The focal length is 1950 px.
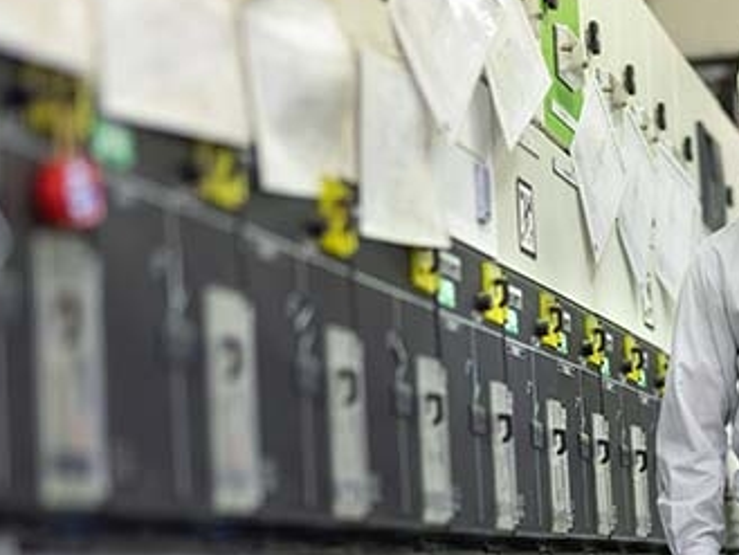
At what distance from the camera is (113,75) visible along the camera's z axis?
1565 mm

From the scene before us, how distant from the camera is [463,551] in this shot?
2.64 metres

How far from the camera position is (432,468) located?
2354 mm

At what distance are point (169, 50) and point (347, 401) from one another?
0.53 m

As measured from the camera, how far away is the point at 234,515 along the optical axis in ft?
5.74

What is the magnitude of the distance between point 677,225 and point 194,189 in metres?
2.91

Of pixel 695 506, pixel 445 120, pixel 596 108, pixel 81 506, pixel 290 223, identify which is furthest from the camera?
pixel 596 108

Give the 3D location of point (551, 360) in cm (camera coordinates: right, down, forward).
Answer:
(29, 13, 310)

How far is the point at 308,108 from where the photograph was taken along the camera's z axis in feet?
6.58

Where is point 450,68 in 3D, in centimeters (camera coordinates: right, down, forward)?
(10, -27, 249)

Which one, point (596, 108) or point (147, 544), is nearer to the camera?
point (147, 544)

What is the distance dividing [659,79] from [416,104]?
88.9 inches

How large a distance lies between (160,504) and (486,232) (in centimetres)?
118

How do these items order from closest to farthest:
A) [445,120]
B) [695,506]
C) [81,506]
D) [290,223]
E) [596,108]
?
[81,506] → [290,223] → [445,120] → [695,506] → [596,108]

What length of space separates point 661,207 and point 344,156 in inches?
91.0

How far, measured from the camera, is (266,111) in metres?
1.89

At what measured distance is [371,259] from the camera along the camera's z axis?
2206mm

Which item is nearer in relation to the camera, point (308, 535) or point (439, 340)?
point (308, 535)

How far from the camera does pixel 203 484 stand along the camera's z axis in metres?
1.69

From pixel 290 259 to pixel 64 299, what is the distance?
1.60ft

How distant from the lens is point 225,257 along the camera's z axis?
5.83 feet

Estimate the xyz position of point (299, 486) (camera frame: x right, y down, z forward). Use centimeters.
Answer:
(-7, 20, 191)

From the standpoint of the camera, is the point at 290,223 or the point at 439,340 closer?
the point at 290,223
